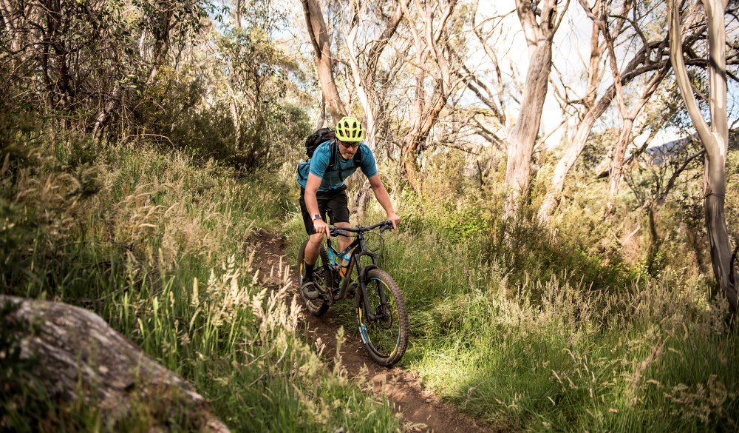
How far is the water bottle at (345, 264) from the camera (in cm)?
478.1
